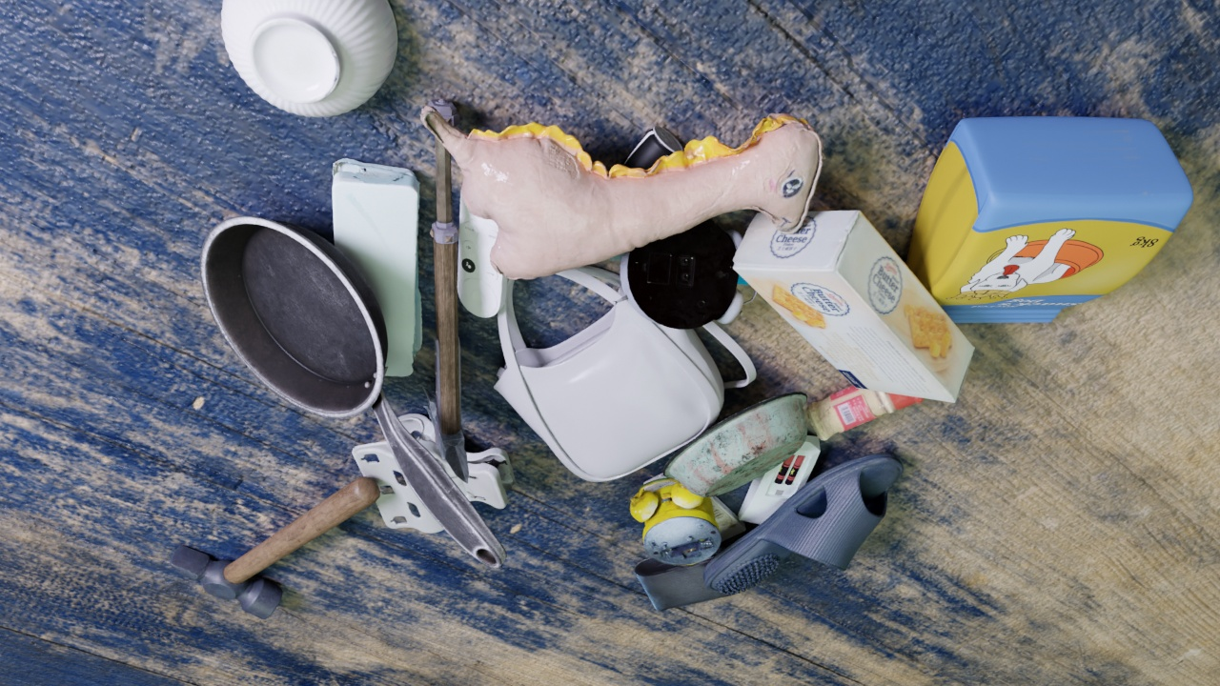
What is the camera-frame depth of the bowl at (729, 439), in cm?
84.0
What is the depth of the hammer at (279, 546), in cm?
93.5
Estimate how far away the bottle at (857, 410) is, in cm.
85.7
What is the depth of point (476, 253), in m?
0.720
